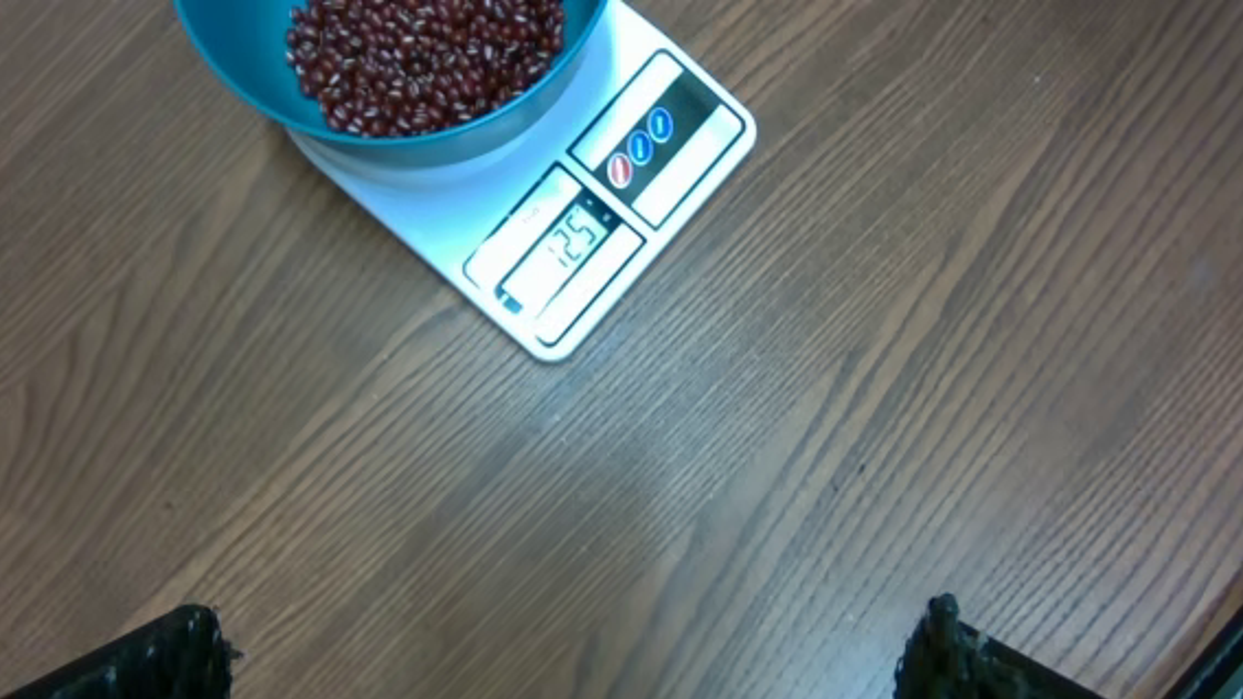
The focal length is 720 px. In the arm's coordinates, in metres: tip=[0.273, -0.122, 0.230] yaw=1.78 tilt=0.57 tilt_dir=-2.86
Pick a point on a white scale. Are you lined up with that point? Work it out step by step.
White scale: pixel (540, 222)
Spot straight below the gripper: (593, 529)
Offset right in the image ≈ -0.026 m
Offset up in the image ≈ 0.138 m
Image right, in the arm's axes = (cos(yaw), sin(yaw)) = (cos(1.78), sin(1.78)) = (-0.208, 0.978)
Image up, in the arm's axes = (-sin(yaw), cos(yaw)) = (-0.978, -0.208)
Move = offset right × image right + offset up × image up = -0.026 × (-0.208, 0.978) + 0.138 × (-0.978, -0.208) = (-0.130, -0.054) m
Target = tip + move = (0.273, -0.122) + (-0.130, -0.054) = (0.143, -0.176) m
Length of the move = √((-0.130)² + (-0.054)²) = 0.141 m
Lined up (within 0.02 m)? 0.141 ≥ 0.02, so no
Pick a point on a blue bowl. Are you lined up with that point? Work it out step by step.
Blue bowl: pixel (229, 47)
Spot straight below the gripper: (593, 529)
Offset right in the image ≈ -0.139 m
Offset up in the image ≈ 0.183 m
Image right, in the arm's axes = (cos(yaw), sin(yaw)) = (cos(1.78), sin(1.78)) = (-0.208, 0.978)
Image up, in the arm's axes = (-sin(yaw), cos(yaw)) = (-0.978, -0.208)
Move = offset right × image right + offset up × image up = -0.139 × (-0.208, 0.978) + 0.183 × (-0.978, -0.208) = (-0.150, -0.174) m
Target = tip + move = (0.273, -0.122) + (-0.150, -0.174) = (0.123, -0.296) m
Length of the move = √((-0.150)² + (-0.174)²) = 0.230 m
Lined up (within 0.02 m)? 0.230 ≥ 0.02, so no
